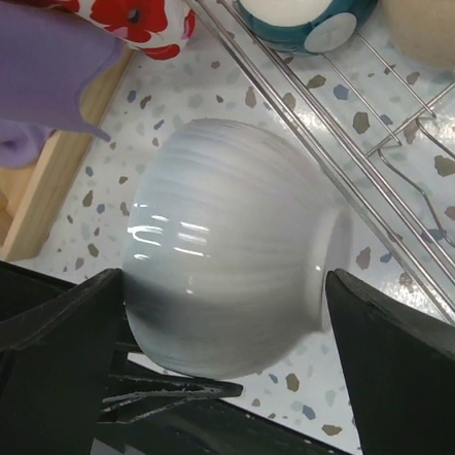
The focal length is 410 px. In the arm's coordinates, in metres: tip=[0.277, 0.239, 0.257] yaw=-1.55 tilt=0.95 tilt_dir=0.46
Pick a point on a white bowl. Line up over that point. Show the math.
White bowl: at (219, 254)
Where the gripper would land: (223, 277)
Gap right in the image ≈ 0.008 m
Gap up in the image ≈ 0.011 m
Image right, in the arm's axes = (cos(yaw), sin(yaw)) = (cos(-1.55), sin(-1.55)) = (0.021, -1.000)
Image up, in the arm's axes = (-sin(yaw), cos(yaw)) = (1.000, 0.021)
Move = gap right × image right + gap up × image up = 0.008 × (0.021, -1.000) + 0.011 × (1.000, 0.021) = (0.011, -0.008) m
Target = tip + move = (0.277, 0.239) + (0.011, -0.008) = (0.288, 0.231) m
Length of the move = √(0.011² + (-0.008)²) = 0.014 m
Lined up to begin with (within 0.02 m)? 0.014 < 0.02, so yes
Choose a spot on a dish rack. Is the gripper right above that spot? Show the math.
Dish rack: at (410, 176)
Where the gripper would land: (223, 277)
Gap right in the image ≈ 0.034 m
Gap up in the image ≈ 0.053 m
Image right, in the arm's axes = (cos(yaw), sin(yaw)) = (cos(-1.55), sin(-1.55)) = (0.021, -1.000)
Image up, in the arm's axes = (-sin(yaw), cos(yaw)) = (1.000, 0.021)
Move = gap right × image right + gap up × image up = 0.034 × (0.021, -1.000) + 0.053 × (1.000, 0.021) = (0.054, -0.033) m
Target = tip + move = (0.277, 0.239) + (0.054, -0.033) = (0.331, 0.206) m
Length of the move = √(0.054² + (-0.033)²) = 0.063 m
Lined up (within 0.02 m)? 0.063 ≥ 0.02, so no
